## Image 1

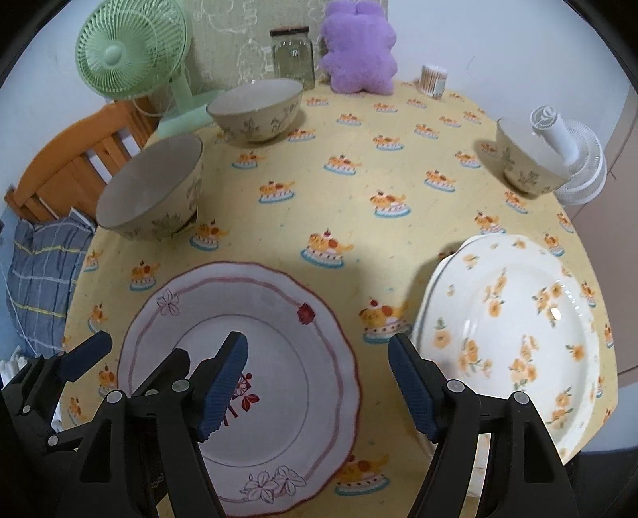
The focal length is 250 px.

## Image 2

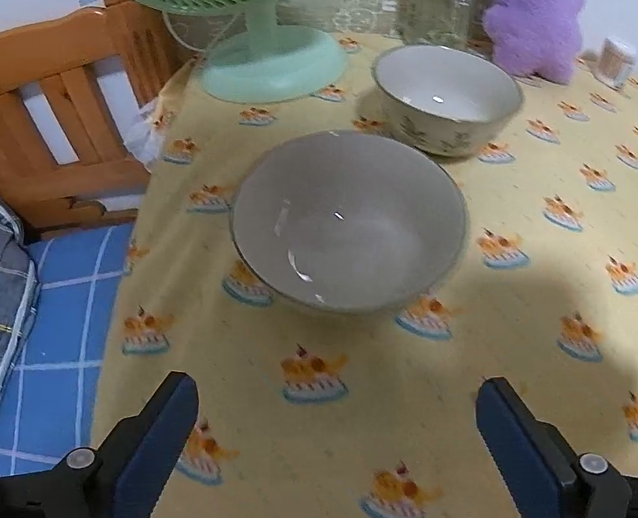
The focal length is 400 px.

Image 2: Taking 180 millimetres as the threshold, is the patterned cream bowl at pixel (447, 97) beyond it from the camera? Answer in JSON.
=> {"answer": true}
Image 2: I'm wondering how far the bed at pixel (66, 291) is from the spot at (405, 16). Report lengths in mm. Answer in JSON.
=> {"answer_mm": 704}
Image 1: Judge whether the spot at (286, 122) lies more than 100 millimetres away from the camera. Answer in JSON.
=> {"answer": true}
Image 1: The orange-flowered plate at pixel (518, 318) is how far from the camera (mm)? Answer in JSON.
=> {"answer_mm": 152}
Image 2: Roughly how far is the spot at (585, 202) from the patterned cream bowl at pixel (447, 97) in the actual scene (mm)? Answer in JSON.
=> {"answer_mm": 164}
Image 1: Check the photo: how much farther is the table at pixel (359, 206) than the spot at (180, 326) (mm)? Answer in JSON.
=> {"answer_mm": 64}
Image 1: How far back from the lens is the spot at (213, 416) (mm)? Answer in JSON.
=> {"answer_mm": 71}
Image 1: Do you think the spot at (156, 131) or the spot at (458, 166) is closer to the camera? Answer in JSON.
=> {"answer": "spot at (458, 166)"}
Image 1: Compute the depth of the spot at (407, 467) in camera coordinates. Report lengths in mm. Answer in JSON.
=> {"answer_mm": 126}
